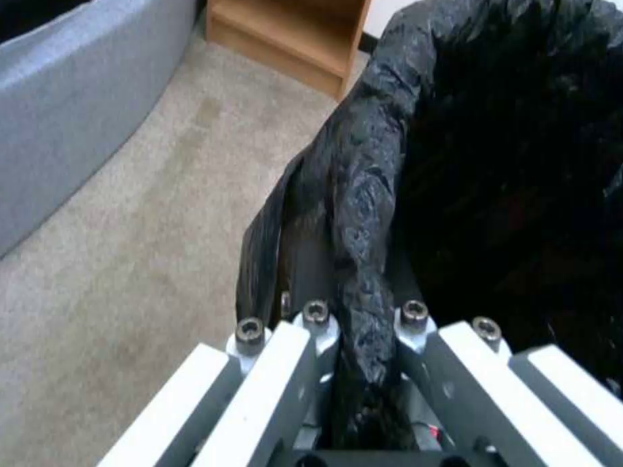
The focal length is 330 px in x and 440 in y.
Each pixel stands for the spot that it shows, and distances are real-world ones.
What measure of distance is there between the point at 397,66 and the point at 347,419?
0.102 meters

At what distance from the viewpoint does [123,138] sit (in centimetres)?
60.9

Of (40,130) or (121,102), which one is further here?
(121,102)

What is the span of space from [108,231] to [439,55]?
52.8 centimetres

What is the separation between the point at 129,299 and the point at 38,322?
4.10 inches

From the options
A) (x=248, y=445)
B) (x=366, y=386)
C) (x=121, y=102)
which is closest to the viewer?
(x=248, y=445)

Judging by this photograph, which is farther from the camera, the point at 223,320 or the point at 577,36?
the point at 223,320

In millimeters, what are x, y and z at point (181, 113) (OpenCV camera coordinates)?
(-277, -193, 711)

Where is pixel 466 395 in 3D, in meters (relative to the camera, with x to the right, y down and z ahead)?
(0.035, 0.027, 0.074)

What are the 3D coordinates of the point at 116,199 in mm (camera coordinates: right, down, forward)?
(-324, -43, 551)

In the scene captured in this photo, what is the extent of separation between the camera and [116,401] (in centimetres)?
40.1

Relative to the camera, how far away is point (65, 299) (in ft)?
1.461

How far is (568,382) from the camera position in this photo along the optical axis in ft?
0.232

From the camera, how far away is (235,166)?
67.6cm

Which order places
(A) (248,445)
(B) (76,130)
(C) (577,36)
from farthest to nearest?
(B) (76,130), (C) (577,36), (A) (248,445)

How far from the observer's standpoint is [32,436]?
0.363 m

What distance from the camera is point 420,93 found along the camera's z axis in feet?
0.444

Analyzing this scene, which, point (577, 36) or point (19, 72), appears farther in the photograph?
point (19, 72)

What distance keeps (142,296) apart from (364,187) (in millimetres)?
458

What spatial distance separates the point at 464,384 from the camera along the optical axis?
7.4 cm

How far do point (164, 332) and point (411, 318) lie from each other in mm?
443

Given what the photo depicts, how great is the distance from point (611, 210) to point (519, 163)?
52 millimetres

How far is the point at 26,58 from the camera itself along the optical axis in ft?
1.330
